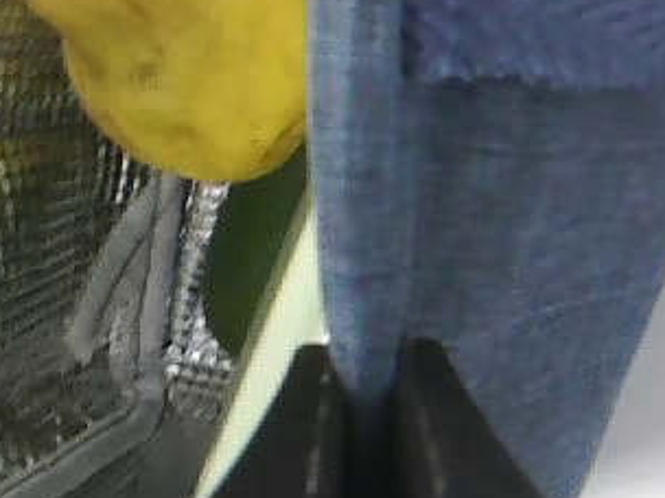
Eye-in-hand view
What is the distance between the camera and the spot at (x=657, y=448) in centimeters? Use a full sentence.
The spot at (x=657, y=448) lies at roughly 25.5 cm from the camera.

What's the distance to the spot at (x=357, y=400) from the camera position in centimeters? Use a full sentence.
Seen from the camera, the spot at (x=357, y=400) lies at a depth of 10.3 cm.

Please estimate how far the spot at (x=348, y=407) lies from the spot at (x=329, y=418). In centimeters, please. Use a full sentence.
The vector from the spot at (x=348, y=407) to the spot at (x=329, y=418) has a length of 0.4 cm.

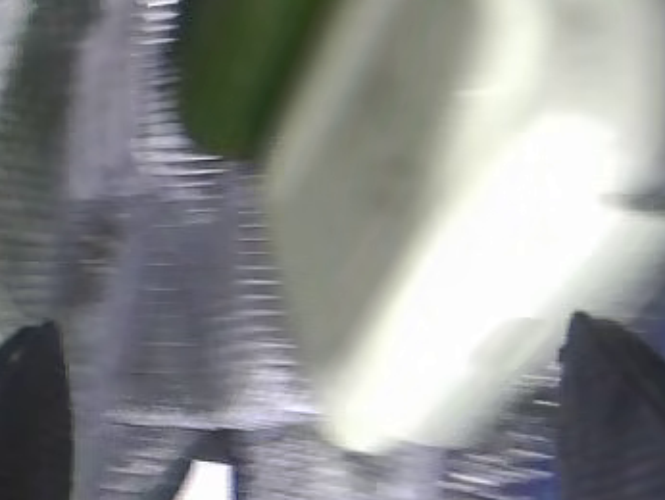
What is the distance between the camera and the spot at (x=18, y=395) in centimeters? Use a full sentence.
The spot at (x=18, y=395) lies at roughly 10.1 cm from the camera.

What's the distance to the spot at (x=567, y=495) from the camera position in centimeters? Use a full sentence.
Seen from the camera, the spot at (x=567, y=495) lies at a depth of 11.5 cm.

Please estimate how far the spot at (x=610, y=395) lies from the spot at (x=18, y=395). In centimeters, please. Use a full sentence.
The vector from the spot at (x=610, y=395) to the spot at (x=18, y=395) has a length of 6.3 cm.

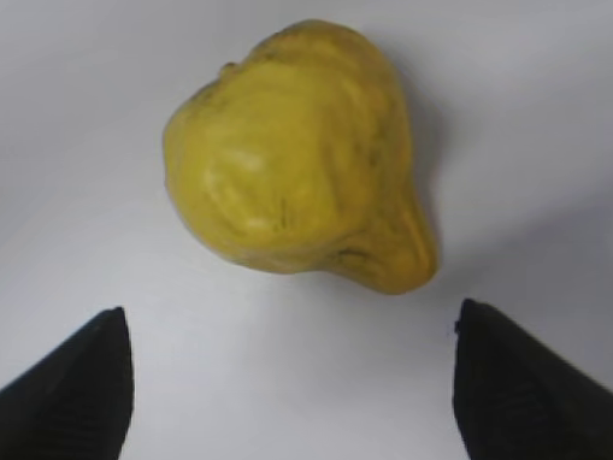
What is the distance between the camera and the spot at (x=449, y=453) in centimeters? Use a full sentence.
The spot at (x=449, y=453) lies at roughly 20.6 cm from the camera.

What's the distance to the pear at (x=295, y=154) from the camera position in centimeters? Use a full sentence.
Seen from the camera, the pear at (x=295, y=154) lies at a depth of 13.1 cm.

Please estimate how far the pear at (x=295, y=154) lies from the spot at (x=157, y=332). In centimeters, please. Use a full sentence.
The vector from the pear at (x=295, y=154) to the spot at (x=157, y=332) has a length of 11.6 cm.

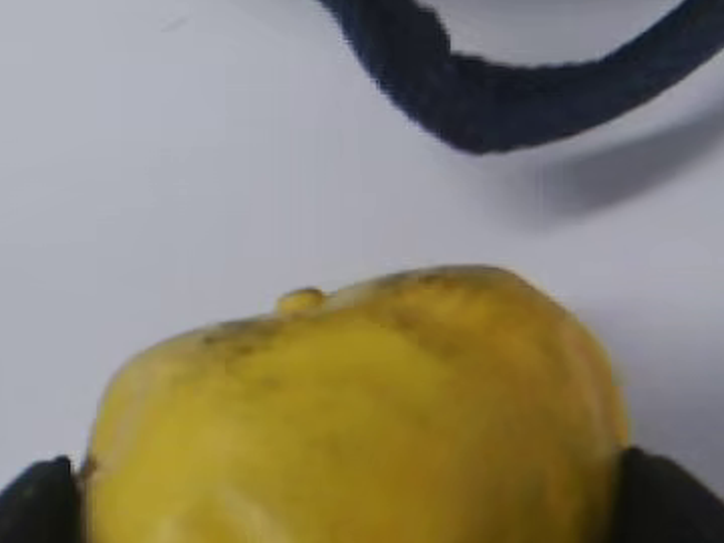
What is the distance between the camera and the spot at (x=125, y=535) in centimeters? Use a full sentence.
The spot at (x=125, y=535) lies at roughly 9.6 cm from the camera.

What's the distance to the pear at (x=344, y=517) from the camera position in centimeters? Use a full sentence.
Seen from the camera, the pear at (x=344, y=517) lies at a depth of 9.1 cm.

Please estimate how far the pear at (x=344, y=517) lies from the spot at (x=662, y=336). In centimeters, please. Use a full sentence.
The vector from the pear at (x=344, y=517) to the spot at (x=662, y=336) has a length of 14.4 cm.

